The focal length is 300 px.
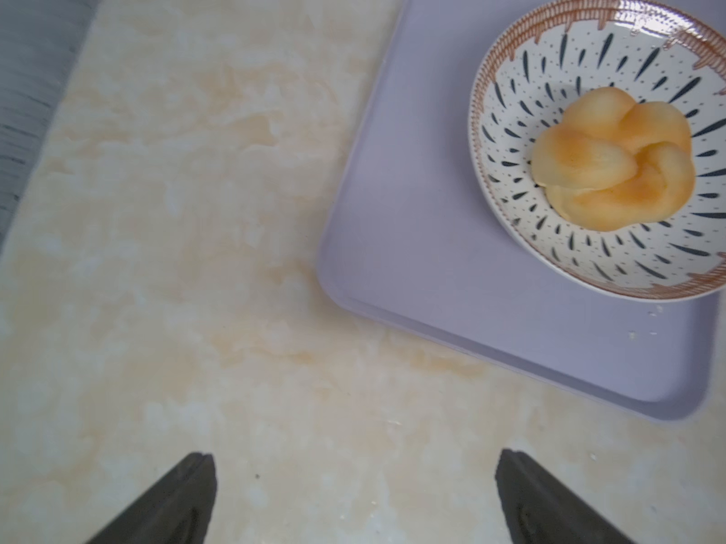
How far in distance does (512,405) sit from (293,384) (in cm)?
14.1

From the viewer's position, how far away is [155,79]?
231mm

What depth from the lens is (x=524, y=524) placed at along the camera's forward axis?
80 millimetres

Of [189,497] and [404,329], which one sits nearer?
[189,497]

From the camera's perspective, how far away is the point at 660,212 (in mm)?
193

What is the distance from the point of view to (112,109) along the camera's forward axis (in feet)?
0.730

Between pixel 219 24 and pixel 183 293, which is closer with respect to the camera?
pixel 183 293

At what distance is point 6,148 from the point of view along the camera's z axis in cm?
20.7

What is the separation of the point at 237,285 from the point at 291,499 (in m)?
0.129

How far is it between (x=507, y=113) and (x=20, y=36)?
0.359 meters

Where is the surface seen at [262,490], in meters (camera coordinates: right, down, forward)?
(-0.061, 0.124, 0.176)

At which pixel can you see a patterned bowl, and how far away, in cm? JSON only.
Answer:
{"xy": [486, 94], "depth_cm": 21.2}

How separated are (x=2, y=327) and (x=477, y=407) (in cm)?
31.2

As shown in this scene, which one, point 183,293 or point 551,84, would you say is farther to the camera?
point 551,84

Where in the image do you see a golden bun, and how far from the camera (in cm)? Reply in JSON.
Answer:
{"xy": [613, 160], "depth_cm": 18.5}

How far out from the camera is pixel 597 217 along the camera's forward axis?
0.194 m

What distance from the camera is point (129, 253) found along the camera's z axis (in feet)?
0.659

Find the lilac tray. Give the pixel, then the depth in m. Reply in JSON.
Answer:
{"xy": [444, 282], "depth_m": 0.208}

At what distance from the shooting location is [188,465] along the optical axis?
83 millimetres

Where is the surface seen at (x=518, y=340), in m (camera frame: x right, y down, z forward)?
(0.101, 0.042, 0.204)
